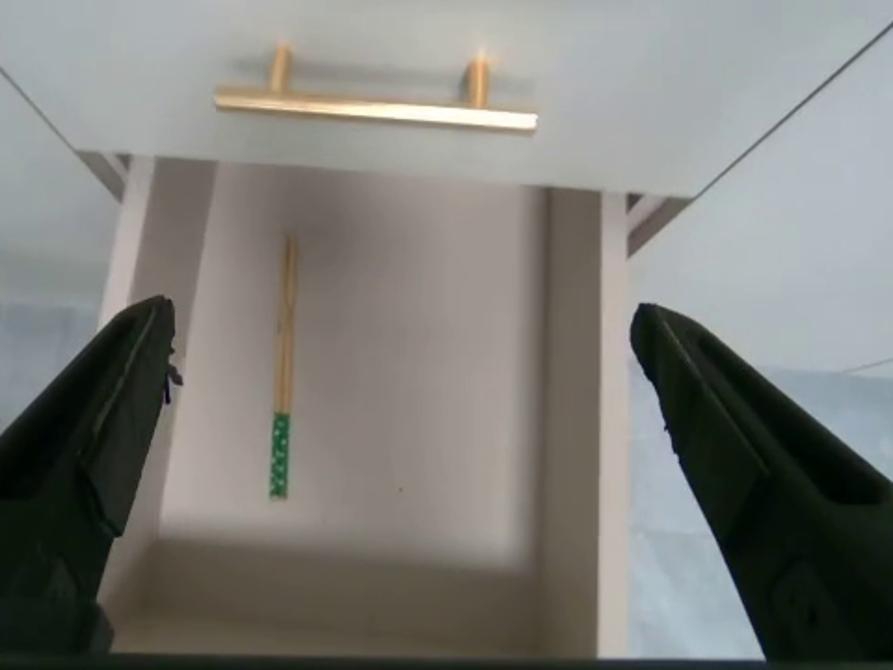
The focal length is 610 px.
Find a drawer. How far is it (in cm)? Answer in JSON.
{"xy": [659, 82], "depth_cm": 31.0}
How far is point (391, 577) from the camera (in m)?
0.49
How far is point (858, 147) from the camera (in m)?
0.36
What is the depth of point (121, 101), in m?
0.34
